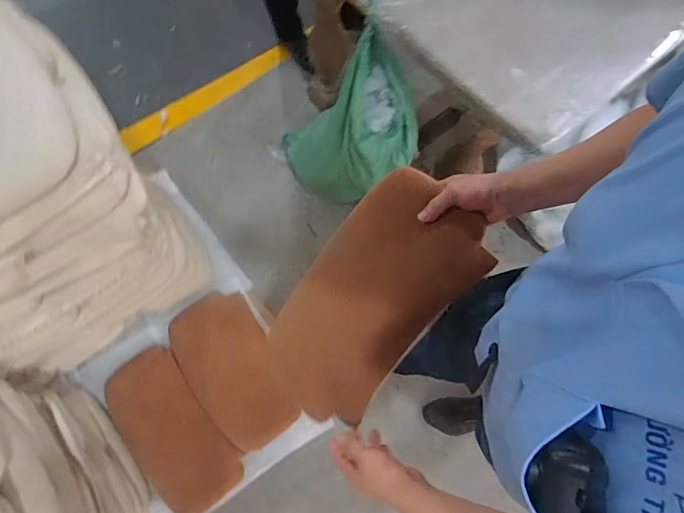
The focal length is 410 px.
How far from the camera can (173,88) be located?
184.9cm

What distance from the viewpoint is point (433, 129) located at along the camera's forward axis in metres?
1.592

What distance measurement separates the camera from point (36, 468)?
2.550 ft

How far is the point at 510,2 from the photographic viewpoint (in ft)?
2.950

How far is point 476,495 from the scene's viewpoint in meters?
1.178

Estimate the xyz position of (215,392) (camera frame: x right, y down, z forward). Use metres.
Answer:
(-0.354, 0.380, 1.144)

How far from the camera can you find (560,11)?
88.4 centimetres

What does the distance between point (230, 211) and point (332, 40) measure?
0.718 m

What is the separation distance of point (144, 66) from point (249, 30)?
48.6 cm

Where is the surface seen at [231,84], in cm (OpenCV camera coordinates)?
(-45.2, -70.5, 168.0)

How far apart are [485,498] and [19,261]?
4.118ft

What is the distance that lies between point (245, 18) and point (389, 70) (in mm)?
1089

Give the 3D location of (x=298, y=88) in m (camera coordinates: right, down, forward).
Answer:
(-0.182, -0.708, 1.723)

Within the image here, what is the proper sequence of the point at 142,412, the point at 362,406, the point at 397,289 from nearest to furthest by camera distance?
the point at 397,289 → the point at 362,406 → the point at 142,412

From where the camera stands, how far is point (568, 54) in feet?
2.692

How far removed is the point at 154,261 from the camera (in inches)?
35.26

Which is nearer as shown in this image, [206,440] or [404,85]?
[404,85]

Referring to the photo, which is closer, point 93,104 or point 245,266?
point 93,104

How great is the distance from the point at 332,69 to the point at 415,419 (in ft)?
4.275

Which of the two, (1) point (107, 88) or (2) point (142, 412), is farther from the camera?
(1) point (107, 88)

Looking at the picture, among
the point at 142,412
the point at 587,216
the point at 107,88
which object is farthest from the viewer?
the point at 107,88

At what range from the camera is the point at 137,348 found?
1.220m
